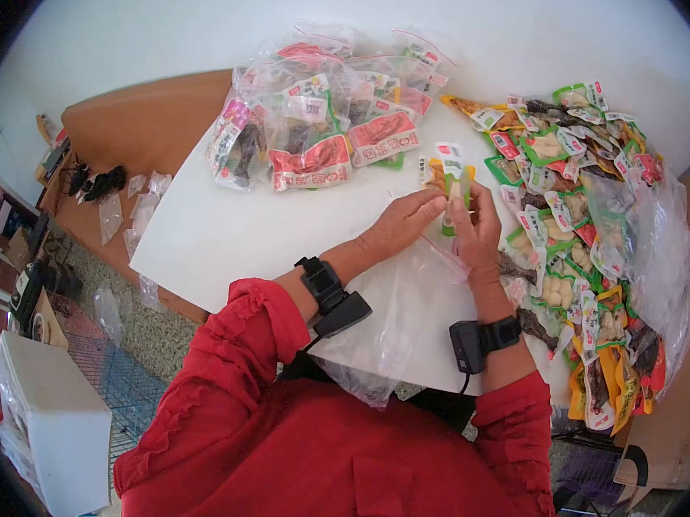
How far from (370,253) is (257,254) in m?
0.164

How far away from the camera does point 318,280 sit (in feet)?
0.995

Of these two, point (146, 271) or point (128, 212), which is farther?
point (128, 212)

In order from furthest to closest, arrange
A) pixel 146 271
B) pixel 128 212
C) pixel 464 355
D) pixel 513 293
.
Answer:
1. pixel 128 212
2. pixel 146 271
3. pixel 513 293
4. pixel 464 355

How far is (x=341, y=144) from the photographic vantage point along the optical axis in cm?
37.9

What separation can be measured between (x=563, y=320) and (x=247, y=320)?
47.4 centimetres

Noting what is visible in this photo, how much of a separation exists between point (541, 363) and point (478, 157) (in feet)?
1.274

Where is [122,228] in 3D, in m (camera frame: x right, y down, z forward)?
(-1.087, -0.146, 0.943)

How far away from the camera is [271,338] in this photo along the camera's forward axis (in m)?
0.288

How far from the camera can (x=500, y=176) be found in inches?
16.43

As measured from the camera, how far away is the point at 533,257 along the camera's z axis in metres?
0.337

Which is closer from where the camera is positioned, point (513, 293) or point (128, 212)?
point (513, 293)

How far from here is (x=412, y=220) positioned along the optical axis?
0.303m

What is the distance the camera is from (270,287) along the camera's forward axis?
0.288 m

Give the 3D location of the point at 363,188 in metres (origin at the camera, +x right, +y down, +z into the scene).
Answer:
(0.028, -0.110, 0.405)

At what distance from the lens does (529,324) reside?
0.317 meters

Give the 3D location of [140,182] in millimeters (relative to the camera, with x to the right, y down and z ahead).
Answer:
(-1001, -365, 968)

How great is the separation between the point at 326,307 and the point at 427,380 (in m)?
0.162

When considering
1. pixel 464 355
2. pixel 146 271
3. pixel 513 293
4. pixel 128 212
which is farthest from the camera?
pixel 128 212

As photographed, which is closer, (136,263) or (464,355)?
(464,355)

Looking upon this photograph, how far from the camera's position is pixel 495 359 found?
287mm

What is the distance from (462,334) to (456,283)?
0.285ft

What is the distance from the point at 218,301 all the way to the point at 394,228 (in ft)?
0.861
